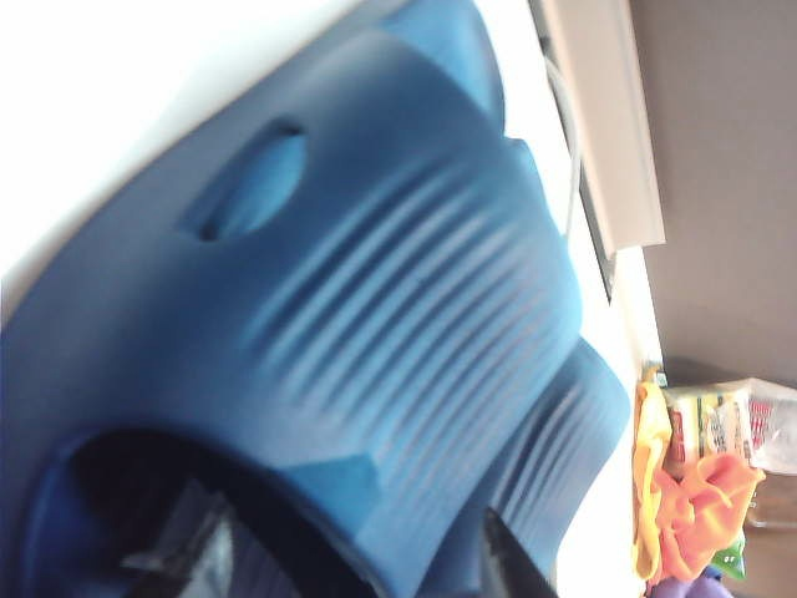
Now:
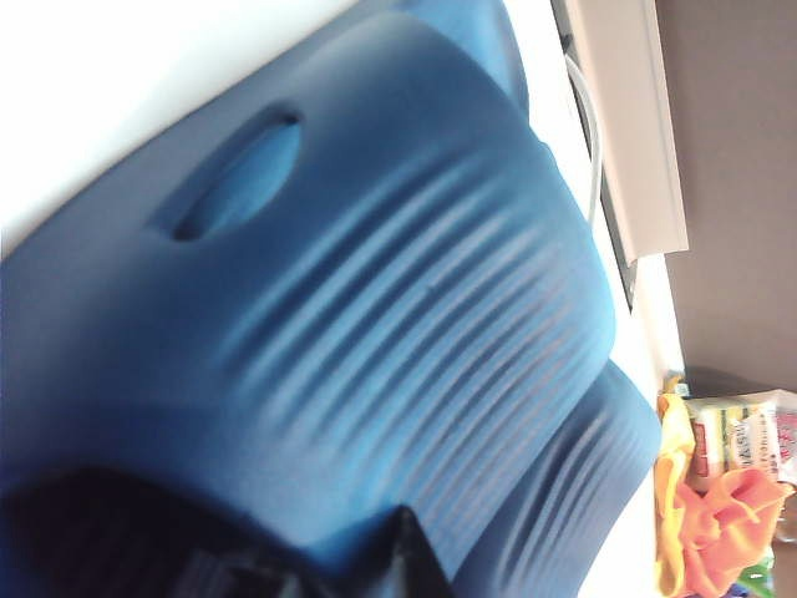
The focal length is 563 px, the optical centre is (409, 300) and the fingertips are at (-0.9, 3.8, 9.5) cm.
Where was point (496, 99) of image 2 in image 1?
[472, 115]
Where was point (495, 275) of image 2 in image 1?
[477, 268]
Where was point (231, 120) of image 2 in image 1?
[241, 131]
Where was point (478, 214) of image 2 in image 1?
[460, 215]
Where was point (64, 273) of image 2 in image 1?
[107, 270]
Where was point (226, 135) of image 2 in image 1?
[238, 145]
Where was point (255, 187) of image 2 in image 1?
[268, 192]
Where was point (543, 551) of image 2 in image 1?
[523, 511]
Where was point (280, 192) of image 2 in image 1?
[290, 196]
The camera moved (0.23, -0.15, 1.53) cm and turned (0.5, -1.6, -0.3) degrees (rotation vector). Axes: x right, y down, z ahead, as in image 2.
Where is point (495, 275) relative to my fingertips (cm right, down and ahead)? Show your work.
In image 1: (477, 268)
Lens distortion: small
Without the rotation = (477, 268) rotated by (-0.5, 1.6, 0.3) degrees = (493, 273)
Disparity in x = 493 − 495 = -2 px, too small to triangulate
Depth by eye ≈ 11.1 cm
Right of the camera = (x − centre x) × depth ÷ focal length = (495 − 409) × 11.1 ÷ 563 = 1.7 cm
Down from the camera = (y − centre y) × depth ÷ focal length = (275 − 300) × 11.1 ÷ 563 = -0.5 cm
Offset = (right, down, depth) − fingertips = (1.7, -0.5, 11.1) − (-0.9, 3.8, 9.5) = (2.6, -4.3, 1.6) cm
Between the fingers? no
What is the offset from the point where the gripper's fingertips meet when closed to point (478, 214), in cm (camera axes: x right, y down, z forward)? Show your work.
In image 1: (460, 215)
Lens distortion: small
Without the rotation = (460, 215) rotated by (-0.5, 1.6, 0.3) degrees = (476, 220)
Disparity in y = 220 − 214 = 6 px, too small to triangulate
Depth by eye ≈ 10.8 cm
Right of the camera = (x − centre x) × depth ÷ focal length = (478 − 409) × 10.8 ÷ 563 = 1.3 cm
Down from the camera = (y − centre y) × depth ÷ focal length = (214 − 300) × 10.8 ÷ 563 = -1.6 cm
Offset = (right, down, depth) − fingertips = (1.3, -1.6, 10.8) − (-0.9, 3.8, 9.5) = (2.2, -5.4, 1.3) cm
Between the fingers? no
